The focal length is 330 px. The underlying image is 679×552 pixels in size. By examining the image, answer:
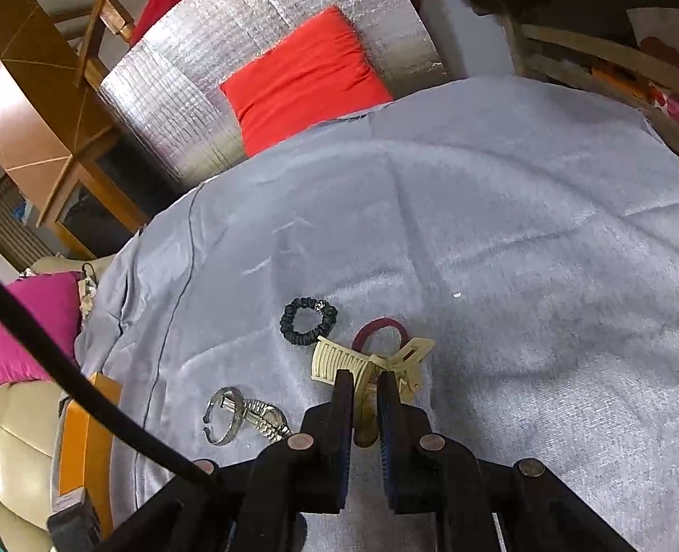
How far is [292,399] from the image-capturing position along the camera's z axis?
0.258 meters

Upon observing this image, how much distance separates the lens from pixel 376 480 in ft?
0.586

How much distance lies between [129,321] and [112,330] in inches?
2.30

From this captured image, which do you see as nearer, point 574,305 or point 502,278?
point 574,305

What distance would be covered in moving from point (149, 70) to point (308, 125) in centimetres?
62.6

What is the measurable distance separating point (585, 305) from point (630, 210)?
0.112m

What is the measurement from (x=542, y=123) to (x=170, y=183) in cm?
119.9

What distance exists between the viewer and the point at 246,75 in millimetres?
780

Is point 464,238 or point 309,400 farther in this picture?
point 464,238

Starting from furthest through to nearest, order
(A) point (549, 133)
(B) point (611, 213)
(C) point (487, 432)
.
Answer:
(A) point (549, 133) > (B) point (611, 213) > (C) point (487, 432)

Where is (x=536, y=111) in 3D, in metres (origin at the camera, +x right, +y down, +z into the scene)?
(0.262, -0.230, 0.340)

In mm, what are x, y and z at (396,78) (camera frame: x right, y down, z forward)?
(152, -569, 797)

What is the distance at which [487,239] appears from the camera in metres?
0.259

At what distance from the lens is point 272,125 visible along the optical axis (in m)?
0.759

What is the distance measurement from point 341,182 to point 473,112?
22.7cm

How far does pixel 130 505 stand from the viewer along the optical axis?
282 millimetres

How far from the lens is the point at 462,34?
71.0 cm

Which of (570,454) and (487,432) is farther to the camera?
(487,432)

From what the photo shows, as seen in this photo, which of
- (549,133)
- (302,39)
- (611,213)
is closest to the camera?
(611,213)

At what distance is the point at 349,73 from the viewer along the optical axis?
682mm

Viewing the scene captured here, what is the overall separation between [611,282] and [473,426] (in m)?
0.142

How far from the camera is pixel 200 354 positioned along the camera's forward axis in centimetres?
38.8

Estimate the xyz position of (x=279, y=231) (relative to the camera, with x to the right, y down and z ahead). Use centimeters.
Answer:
(-8.9, -6.6, 47.0)
